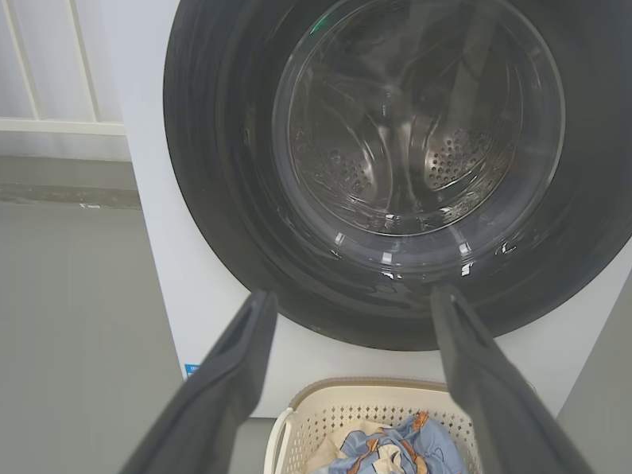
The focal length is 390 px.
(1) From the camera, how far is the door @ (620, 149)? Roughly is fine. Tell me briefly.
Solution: Roughly 33 cm.
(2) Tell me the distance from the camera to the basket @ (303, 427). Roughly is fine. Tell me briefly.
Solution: I'd estimate 52 cm.
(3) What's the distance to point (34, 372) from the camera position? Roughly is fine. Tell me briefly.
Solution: It's 72 cm away.
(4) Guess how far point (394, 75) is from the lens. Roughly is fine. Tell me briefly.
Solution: 38 cm, roughly.
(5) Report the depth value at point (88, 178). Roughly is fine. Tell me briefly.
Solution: The depth is 126 cm.
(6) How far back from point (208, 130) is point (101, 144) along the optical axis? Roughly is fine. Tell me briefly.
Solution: Point (101, 144) is farther by 91 cm.
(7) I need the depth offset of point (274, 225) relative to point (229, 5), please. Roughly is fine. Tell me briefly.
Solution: Something like 11 cm.
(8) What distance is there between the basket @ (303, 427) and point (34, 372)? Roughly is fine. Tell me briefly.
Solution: About 51 cm apart.
